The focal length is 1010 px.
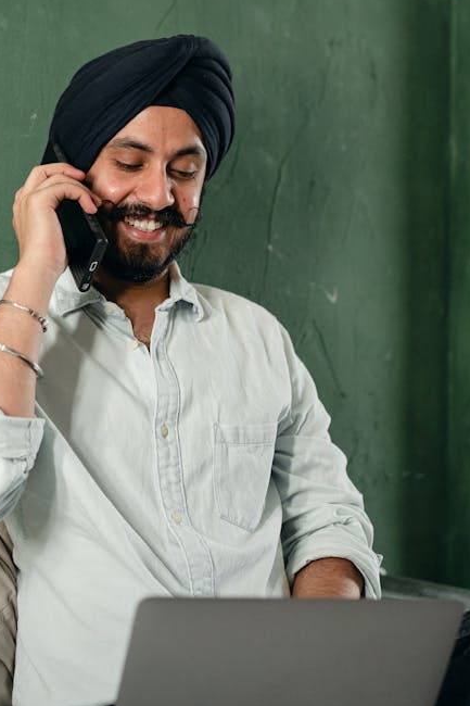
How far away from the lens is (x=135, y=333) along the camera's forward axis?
1.57m

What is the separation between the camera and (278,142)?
2.14 meters

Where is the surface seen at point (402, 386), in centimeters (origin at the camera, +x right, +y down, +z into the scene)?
(39, 8, 241)

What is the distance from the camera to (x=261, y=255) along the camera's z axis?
2.11 meters

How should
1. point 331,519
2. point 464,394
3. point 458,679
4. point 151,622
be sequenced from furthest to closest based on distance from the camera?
1. point 464,394
2. point 331,519
3. point 458,679
4. point 151,622

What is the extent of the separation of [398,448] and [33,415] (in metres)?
1.31

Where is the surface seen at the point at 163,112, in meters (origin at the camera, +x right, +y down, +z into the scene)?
(-0.11, -0.36, 1.51)

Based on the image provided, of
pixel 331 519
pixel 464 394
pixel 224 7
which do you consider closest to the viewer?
pixel 331 519

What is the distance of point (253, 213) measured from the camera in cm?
210

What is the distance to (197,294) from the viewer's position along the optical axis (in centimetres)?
161

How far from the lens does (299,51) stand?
2.17 meters

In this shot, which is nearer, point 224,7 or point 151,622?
point 151,622

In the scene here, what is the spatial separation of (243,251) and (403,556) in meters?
0.84

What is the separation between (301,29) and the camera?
2176 mm

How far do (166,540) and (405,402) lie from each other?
1135mm

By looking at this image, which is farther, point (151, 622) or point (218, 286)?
point (218, 286)

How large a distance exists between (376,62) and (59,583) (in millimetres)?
1501

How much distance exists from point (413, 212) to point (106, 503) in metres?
1.34

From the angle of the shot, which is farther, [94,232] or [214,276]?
[214,276]

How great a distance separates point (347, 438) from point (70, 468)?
1033 millimetres

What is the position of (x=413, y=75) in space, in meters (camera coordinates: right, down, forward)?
(0.42, -0.66, 2.42)

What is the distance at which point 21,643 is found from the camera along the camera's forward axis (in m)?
1.36

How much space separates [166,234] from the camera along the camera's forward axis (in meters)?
1.54
